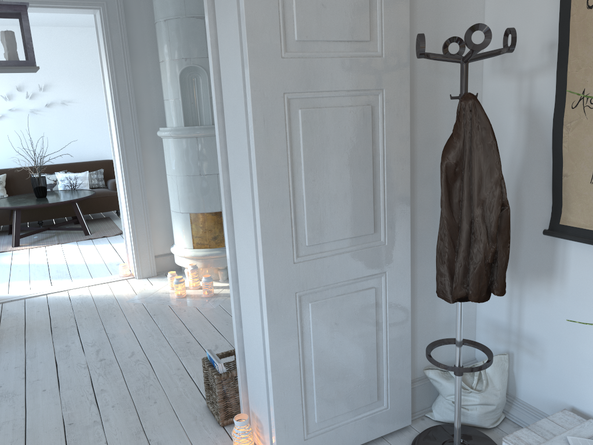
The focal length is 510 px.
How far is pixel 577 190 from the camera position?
1.92 m

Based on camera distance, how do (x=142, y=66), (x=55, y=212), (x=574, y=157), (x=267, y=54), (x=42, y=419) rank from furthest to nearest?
(x=55, y=212) → (x=142, y=66) → (x=42, y=419) → (x=574, y=157) → (x=267, y=54)

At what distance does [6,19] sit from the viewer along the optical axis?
255 cm

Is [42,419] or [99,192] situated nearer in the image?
[42,419]

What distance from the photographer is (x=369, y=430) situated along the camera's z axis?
2.21 m

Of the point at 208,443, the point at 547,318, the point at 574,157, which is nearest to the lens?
the point at 574,157

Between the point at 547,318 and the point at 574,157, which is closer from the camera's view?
the point at 574,157

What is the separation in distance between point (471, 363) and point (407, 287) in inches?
26.9

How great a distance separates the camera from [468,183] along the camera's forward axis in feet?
5.75

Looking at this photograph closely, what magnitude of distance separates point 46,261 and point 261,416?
4232mm

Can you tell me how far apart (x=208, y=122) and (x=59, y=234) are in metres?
3.55

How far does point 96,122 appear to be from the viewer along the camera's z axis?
26.3ft

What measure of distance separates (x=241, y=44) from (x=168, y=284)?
2.98 metres

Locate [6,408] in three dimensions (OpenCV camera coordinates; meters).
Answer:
(-1.52, 0.92, 2.69)

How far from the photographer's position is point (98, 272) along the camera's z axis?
16.4 ft

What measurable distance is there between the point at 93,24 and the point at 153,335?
5903 mm

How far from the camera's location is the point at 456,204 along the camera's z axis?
5.87 feet

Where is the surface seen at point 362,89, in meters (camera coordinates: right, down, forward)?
(0.24, -0.52, 1.88)

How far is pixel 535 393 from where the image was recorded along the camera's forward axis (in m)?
2.26

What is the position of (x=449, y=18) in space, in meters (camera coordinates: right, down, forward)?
(0.63, -0.88, 2.11)

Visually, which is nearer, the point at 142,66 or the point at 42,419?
the point at 42,419

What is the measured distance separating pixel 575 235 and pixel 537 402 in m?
0.81

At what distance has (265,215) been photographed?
5.89 ft
